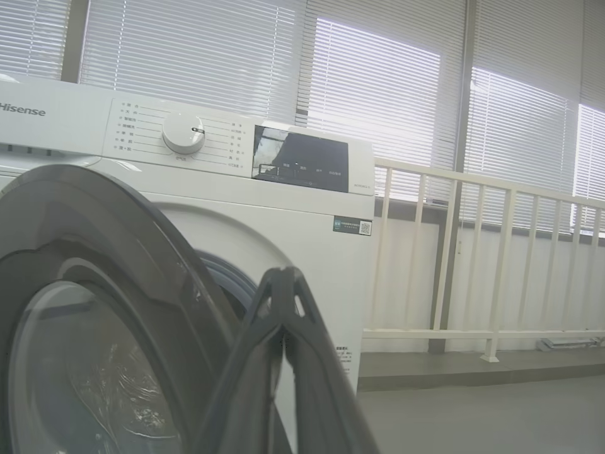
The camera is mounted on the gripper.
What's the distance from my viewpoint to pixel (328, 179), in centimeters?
48.5 centimeters
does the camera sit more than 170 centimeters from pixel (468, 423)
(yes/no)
no
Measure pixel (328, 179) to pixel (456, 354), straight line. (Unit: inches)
67.8 inches
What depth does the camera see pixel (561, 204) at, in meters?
1.829 meters
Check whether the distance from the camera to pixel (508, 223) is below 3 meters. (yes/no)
yes
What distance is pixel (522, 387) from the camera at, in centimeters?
150.6 centimeters
